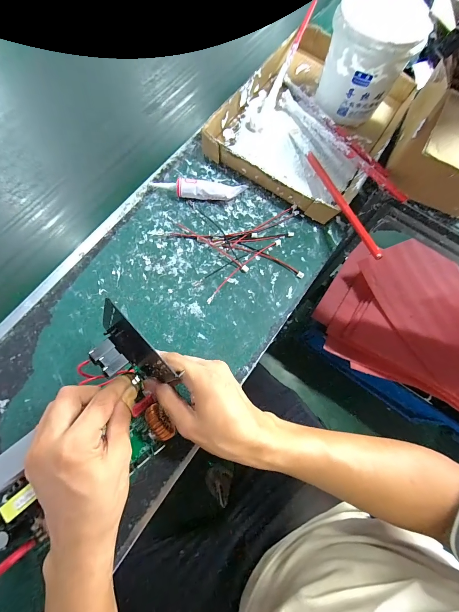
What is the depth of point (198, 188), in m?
0.38
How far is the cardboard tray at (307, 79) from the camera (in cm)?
44.3
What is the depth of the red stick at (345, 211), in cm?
36.9
